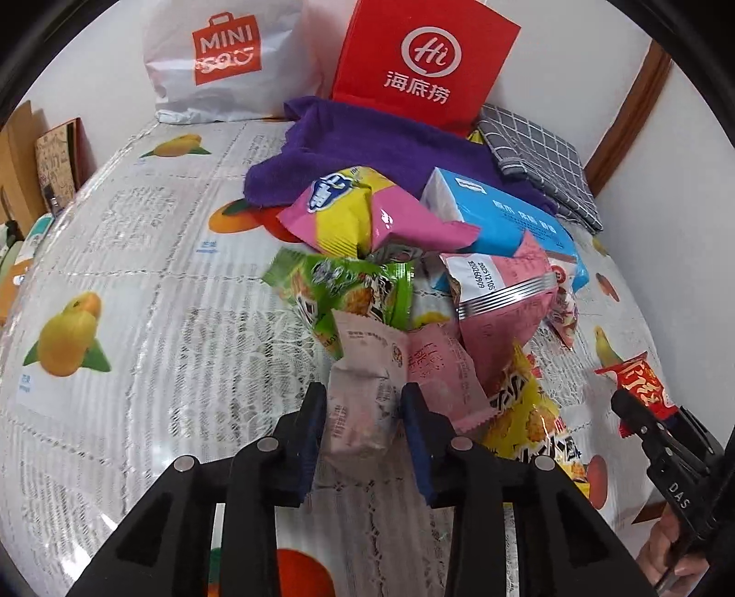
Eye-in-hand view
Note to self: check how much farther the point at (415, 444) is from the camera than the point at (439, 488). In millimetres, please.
22
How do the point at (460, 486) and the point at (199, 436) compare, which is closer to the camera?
point at (460, 486)
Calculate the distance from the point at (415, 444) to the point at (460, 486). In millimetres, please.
25
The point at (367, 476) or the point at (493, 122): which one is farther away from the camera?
point at (493, 122)
